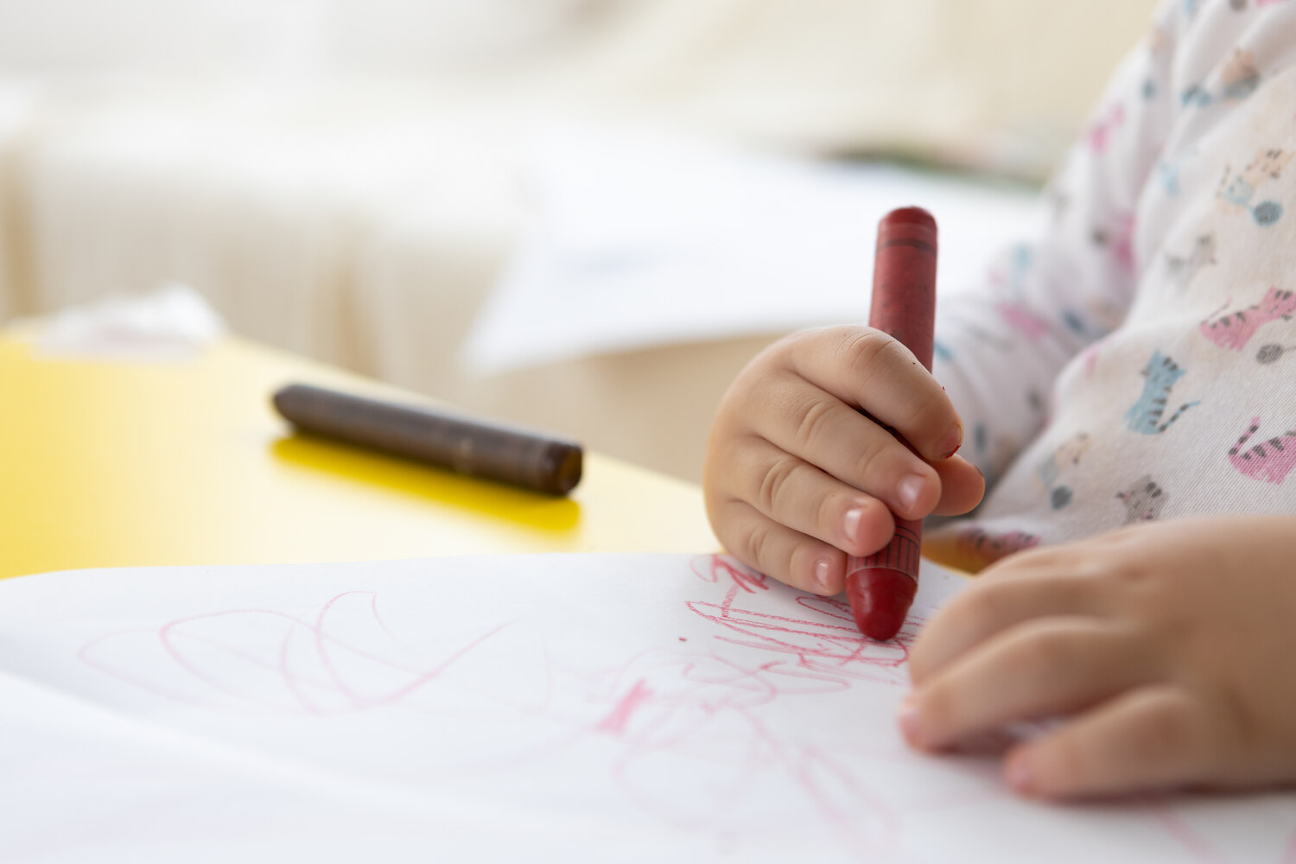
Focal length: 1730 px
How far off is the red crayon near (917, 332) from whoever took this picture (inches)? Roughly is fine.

15 inches

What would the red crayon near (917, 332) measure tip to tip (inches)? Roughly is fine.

4 inches

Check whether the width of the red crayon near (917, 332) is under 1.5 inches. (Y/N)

Y

